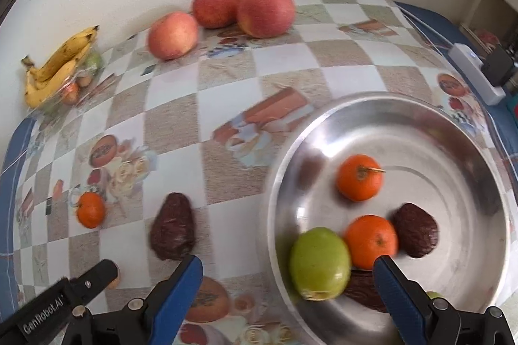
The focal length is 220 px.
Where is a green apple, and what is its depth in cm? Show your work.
Position in the image: (320, 265)
Endpoints: (289, 263), (351, 263)
Size in the image = 351 - 289 = 62 px
Actual size ≈ 3.9 cm
Depth = focal length · actual size / size in the image = 220 · 3.9 / 62 = 13.8 cm
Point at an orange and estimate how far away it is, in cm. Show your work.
Position in the image: (359, 178)
Endpoints: (348, 198), (371, 157)
Size in the image = √((371 - 348)² + (198 - 157)²) = 47 px
Actual size ≈ 3.5 cm
Depth = focal length · actual size / size in the image = 220 · 3.5 / 47 = 16.4 cm
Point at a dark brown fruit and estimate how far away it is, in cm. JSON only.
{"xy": [417, 232], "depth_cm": 14.4}
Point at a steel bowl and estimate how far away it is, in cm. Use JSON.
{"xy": [436, 168], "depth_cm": 18.3}
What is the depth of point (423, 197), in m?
0.178
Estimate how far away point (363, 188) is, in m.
0.154
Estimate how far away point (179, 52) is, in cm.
22.2
